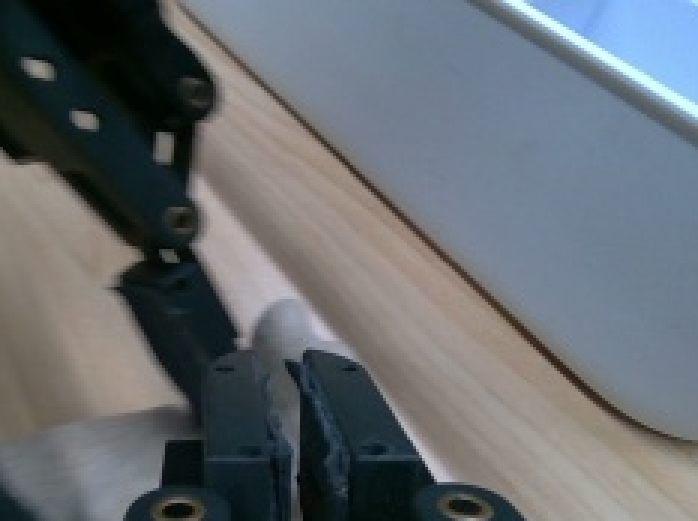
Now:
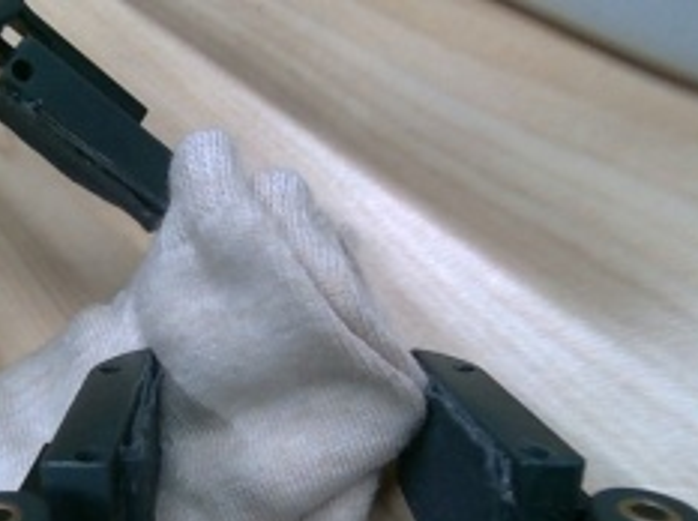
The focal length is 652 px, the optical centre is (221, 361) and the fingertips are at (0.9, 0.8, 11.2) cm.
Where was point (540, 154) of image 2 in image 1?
[497, 411]
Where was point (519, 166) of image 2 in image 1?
[481, 415]
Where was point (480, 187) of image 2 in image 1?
[453, 421]
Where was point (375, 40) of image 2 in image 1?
[397, 292]
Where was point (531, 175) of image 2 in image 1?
[488, 424]
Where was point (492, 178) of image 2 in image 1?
[462, 417]
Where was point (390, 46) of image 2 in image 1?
[407, 300]
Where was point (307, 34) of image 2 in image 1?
[349, 270]
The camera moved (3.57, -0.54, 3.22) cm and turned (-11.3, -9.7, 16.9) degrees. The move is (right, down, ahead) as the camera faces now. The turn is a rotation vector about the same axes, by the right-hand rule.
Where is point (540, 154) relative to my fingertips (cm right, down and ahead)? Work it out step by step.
Same point in image 1: (497, 411)
Lens distortion: small
With the camera's turn undone = (497, 411) rotated by (11.3, 9.7, -16.9) degrees = (627, 172)
Parallax in x = 627 − 540 = 87 px
Pixels from centre = 627 − 221 = 406 px
Depth = (focal length × move right − pixels from centre × move ahead) ÷ parallax = (652 × 3.57 − 406 × 3.22) ÷ 87 = (2327.64 − 1307.32) ÷ 87 = 1020.32 ÷ 87 = 11.7 cm
Right of the camera = (x − centre x) × depth ÷ focal length = (540 − 221) × 11.7 ÷ 652 = 5.7 cm
Down from the camera = (y − centre y) × depth ÷ focal length = (154 − 361) × 11.7 ÷ 652 = -3.7 cm
From the fingertips = (right, down, depth) − fingertips = (5.7, -3.7, 11.7) − (0.9, 0.8, 11.2) = (4.8, -4.5, 0.5) cm
Would closing now pinch that exact spot? no
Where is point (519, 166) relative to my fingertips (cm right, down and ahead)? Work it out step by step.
Same point in image 1: (481, 415)
Lens distortion: small
With the camera's turn undone = (481, 415) rotated by (11.3, 9.7, -16.9) degrees = (609, 183)
Parallax in x = 609 − 519 = 90 px
Pixels from centre = 609 − 221 = 388 px
Depth = (focal length × move right − pixels from centre × move ahead) ÷ parallax = (652 × 3.57 − 388 × 3.22) ÷ 90 = (2327.64 − 1249.36) ÷ 90 = 1078.28 ÷ 90 = 12.0 cm
Right of the camera = (x − centre x) × depth ÷ focal length = (519 − 221) × 12.0 ÷ 652 = 5.5 cm
Down from the camera = (y − centre y) × depth ÷ focal length = (166 − 361) × 12.0 ÷ 652 = -3.6 cm
From the fingertips = (right, down, depth) − fingertips = (5.5, -3.6, 12.0) − (0.9, 0.8, 11.2) = (4.6, -4.4, 0.8) cm
Would closing now pinch that exact spot? no
